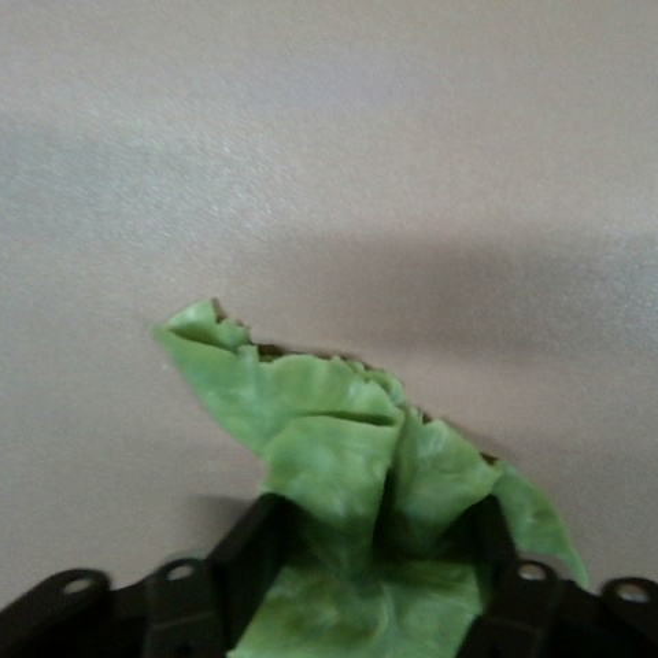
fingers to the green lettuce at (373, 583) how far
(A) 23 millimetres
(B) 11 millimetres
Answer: (A) 23 millimetres
